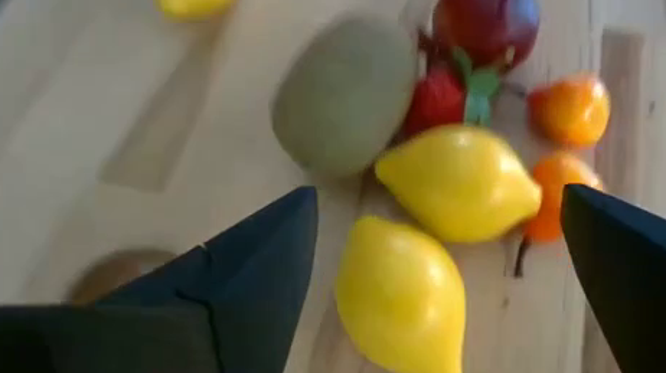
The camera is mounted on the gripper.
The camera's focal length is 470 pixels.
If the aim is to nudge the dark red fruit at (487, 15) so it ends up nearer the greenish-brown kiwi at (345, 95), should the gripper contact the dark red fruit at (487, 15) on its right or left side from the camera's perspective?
right
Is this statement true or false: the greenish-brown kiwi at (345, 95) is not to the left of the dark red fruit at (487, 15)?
false
